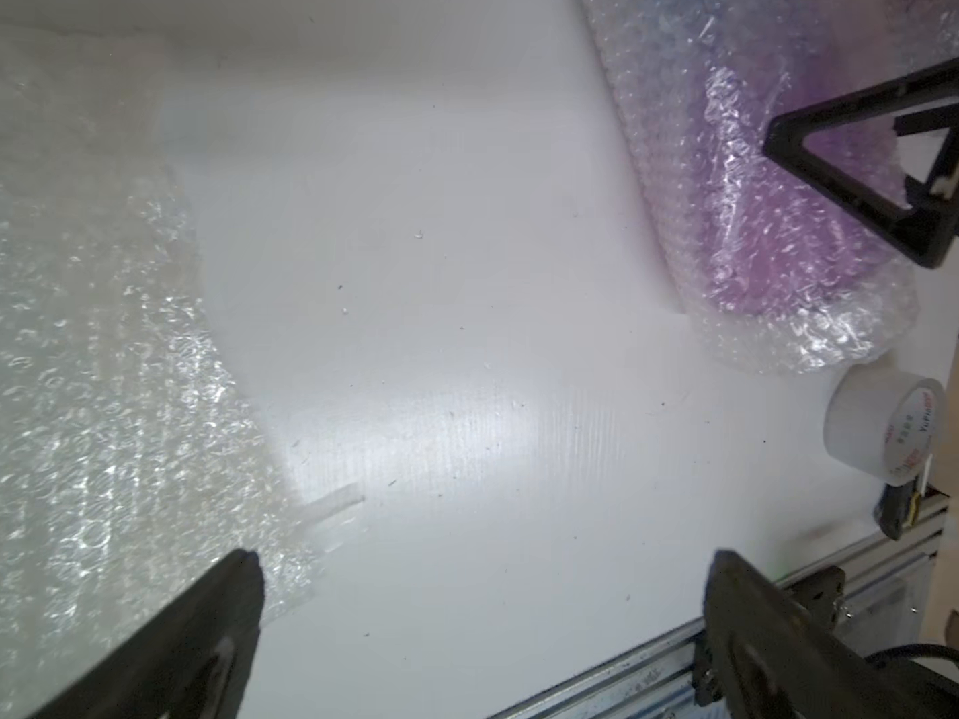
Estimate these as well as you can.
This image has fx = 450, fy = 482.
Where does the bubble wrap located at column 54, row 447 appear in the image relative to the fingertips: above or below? above
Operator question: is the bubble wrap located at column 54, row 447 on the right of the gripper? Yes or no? no
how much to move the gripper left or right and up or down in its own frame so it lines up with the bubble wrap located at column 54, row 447 left 17.9 cm; down 4.2 cm
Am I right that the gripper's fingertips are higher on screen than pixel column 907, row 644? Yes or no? yes
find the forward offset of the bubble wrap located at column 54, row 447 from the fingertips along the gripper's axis 8.2 cm
